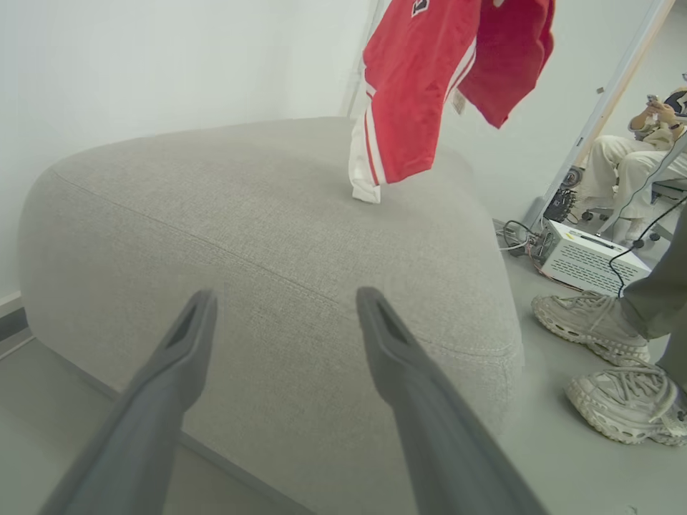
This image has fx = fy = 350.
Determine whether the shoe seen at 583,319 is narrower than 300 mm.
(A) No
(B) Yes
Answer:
B
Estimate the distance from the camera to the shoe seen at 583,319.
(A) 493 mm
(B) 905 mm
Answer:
B
